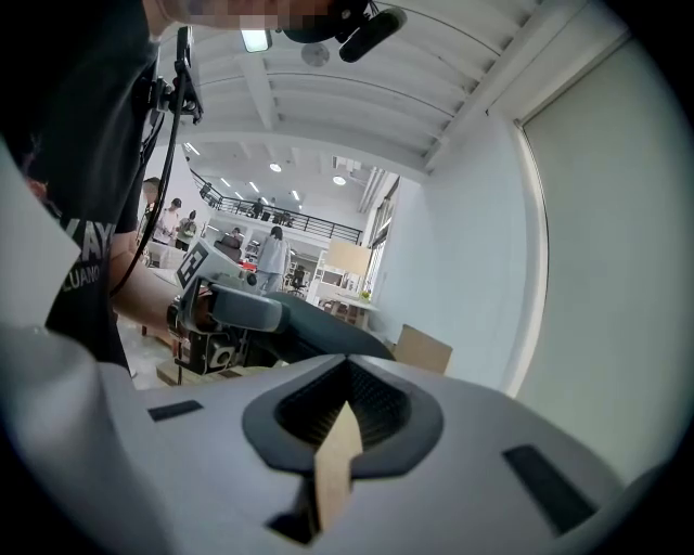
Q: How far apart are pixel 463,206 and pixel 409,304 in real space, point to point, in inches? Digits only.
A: 39.9
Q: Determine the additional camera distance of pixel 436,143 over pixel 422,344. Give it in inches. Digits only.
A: 13.4
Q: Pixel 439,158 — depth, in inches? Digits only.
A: 56.5
